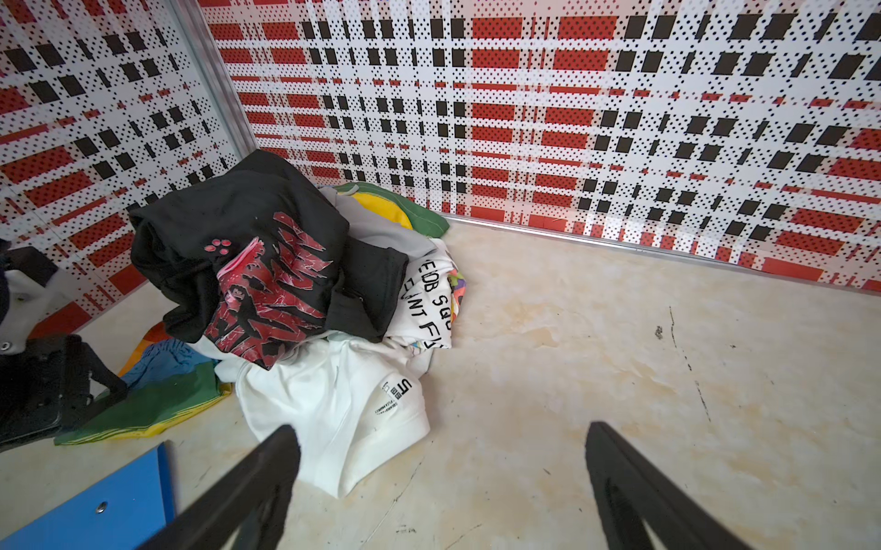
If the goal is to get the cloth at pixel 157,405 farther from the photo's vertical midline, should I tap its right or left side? right
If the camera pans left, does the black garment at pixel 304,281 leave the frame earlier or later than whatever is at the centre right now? later
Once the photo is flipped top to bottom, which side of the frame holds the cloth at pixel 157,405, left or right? left
